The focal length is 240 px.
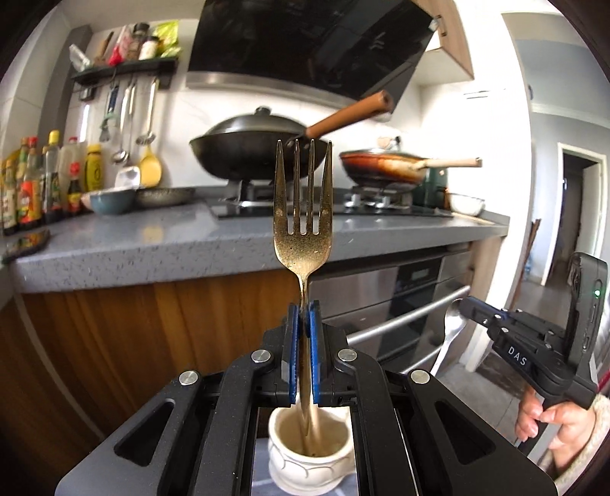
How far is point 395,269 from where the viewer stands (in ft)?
1.458

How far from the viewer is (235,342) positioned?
322 mm

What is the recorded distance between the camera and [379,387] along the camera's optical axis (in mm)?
62

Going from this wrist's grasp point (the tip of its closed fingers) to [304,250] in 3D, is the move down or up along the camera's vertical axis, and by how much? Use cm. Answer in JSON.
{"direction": "up", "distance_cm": 3.6}

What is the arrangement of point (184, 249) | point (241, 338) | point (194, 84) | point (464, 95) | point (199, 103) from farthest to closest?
point (464, 95) > point (199, 103) > point (194, 84) > point (241, 338) > point (184, 249)

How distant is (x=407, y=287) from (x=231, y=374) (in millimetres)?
489

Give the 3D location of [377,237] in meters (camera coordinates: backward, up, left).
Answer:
(-0.353, 0.022, -0.112)

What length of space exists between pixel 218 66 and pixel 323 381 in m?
0.863

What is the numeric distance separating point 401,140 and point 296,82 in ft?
2.161

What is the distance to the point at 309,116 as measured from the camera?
0.837m

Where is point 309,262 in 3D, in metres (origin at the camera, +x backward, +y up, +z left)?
(-0.119, -0.005, -0.002)

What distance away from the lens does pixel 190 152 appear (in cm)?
68.1

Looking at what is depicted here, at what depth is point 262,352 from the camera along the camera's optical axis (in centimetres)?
8.2

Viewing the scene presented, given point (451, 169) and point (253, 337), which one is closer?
point (253, 337)

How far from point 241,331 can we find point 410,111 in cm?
135.9

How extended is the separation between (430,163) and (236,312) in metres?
0.627

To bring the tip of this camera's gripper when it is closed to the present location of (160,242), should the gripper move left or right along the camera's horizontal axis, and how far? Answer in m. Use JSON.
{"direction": "left", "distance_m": 0.154}

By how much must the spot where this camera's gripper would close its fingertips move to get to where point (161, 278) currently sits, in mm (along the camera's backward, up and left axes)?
(-92, 6, 158)

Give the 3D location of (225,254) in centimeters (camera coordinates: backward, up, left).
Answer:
(-25.3, -0.3, 8.8)

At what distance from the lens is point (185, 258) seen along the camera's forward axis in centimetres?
23.1

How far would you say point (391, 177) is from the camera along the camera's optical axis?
0.644 metres

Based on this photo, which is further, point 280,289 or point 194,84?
point 194,84

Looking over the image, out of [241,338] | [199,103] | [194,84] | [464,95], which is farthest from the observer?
[464,95]

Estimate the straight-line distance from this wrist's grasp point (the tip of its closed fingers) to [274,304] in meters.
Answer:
0.213

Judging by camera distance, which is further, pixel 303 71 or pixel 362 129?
pixel 362 129

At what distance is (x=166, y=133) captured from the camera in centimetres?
61.9

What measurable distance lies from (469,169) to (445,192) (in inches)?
7.89
